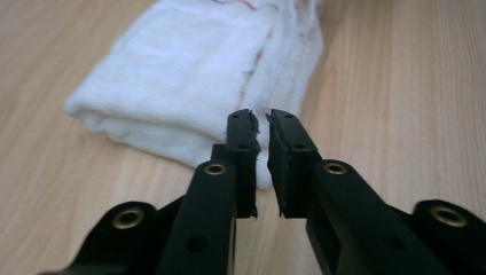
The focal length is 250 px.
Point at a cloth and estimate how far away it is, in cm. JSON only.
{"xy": [211, 57], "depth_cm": 15.9}
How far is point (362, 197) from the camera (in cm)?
6.1
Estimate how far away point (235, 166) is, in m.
0.08
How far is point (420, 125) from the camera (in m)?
0.15
